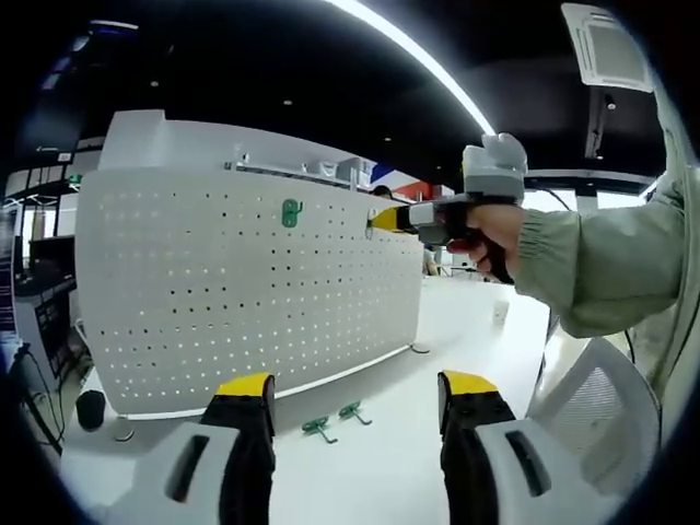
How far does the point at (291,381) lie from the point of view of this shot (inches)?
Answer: 14.5
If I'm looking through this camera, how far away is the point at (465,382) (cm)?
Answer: 8.9
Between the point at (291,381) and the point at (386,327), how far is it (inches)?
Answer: 9.9
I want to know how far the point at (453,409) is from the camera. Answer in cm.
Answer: 7.2
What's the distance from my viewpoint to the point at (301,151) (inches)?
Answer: 114.6
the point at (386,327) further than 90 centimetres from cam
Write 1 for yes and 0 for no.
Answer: 0
